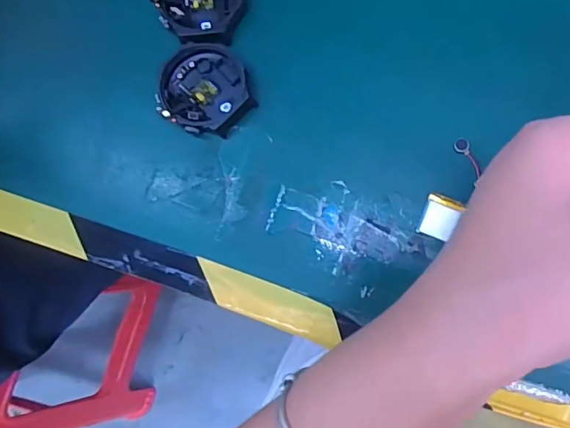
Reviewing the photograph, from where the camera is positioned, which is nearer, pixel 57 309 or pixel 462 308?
pixel 462 308

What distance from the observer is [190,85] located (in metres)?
0.278

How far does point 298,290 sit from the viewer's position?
0.253 m

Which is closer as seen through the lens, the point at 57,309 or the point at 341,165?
the point at 341,165

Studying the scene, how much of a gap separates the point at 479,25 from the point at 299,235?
0.514 feet

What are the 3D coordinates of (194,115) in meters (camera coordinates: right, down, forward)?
(-0.048, -0.055, 0.269)

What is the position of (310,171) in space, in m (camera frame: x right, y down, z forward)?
(0.015, -0.024, 0.259)

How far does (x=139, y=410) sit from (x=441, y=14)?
986 millimetres

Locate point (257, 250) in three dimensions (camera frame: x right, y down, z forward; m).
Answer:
(-0.013, 0.019, 0.260)

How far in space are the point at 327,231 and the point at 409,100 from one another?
0.087 meters

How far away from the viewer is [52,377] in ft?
3.530

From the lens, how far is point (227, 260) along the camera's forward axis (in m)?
0.264

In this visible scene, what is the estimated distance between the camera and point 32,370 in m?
1.028

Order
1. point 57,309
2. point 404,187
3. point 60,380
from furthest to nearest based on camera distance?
1. point 60,380
2. point 57,309
3. point 404,187

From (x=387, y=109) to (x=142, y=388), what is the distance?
945 millimetres

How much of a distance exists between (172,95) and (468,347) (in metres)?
0.215

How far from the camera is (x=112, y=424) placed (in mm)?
1076

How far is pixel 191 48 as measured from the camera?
276 millimetres

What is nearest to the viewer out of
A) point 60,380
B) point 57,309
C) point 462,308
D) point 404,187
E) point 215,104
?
point 462,308

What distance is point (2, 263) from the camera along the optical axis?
0.531m

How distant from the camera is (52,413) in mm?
823

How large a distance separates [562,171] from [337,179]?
0.435ft

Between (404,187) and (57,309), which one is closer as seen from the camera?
(404,187)
